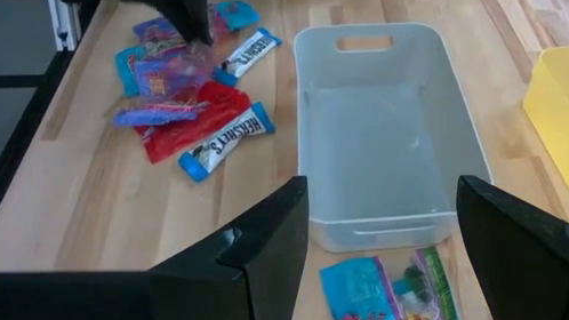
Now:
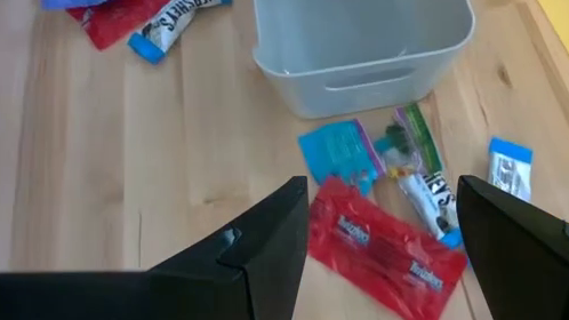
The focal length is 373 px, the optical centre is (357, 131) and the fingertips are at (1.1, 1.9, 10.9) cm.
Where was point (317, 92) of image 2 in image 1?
[345, 233]
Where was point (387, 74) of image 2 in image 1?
[410, 225]
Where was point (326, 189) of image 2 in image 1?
out of view
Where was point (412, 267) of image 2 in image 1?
out of view
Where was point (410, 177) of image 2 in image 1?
out of view
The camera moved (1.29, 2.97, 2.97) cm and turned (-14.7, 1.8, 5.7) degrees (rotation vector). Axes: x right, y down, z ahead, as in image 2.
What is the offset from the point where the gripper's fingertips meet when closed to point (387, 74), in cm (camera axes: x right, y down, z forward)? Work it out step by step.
Same point in image 1: (410, 225)
Lens distortion: small
With the camera's turn undone = (410, 225) rotated by (14.7, -1.8, -5.7) degrees = (401, 122)
Parallax in y = 122 − 74 = 48 px
Pixels from centre = 122 − 131 = -9 px
Depth = (focal length × move down − pixels from centre × move ahead) ÷ parallax = (373 × 2.97 − (-9) × 2.97) ÷ 48 = (1107.81 − (-26.73)) ÷ 48 = 1134.54 ÷ 48 = 23.6 cm
Right of the camera = (x − centre x) × depth ÷ focal length = (387 − 357) × 23.6 ÷ 373 = 1.9 cm
Down from the camera = (y − centre y) × depth ÷ focal length = (74 − 131) × 23.6 ÷ 373 = -3.6 cm
From the fingertips = (right, down, depth) − fingertips = (1.9, -3.6, 23.6) − (1.1, 1.9, 10.9) = (0.8, -5.5, 12.7) cm
Would closing now pinch that exact spot? no
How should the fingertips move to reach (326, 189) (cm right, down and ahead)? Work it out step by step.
Same point in image 1: out of view, so can't triangulate
Depth by eye ≈ 26.1 cm
Right of the camera = (x − centre x) × depth ÷ focal length = (326 − 357) × 26.1 ÷ 373 = -2.2 cm
Down from the camera = (y − centre y) × depth ÷ focal length = (189 − 131) × 26.1 ÷ 373 = 4.1 cm
From the fingertips = (right, down, depth) − fingertips = (-2.2, 4.1, 26.1) − (1.1, 1.9, 10.9) = (-3.3, 2.2, 15.2) cm
Would closing now pinch that exact spot? no
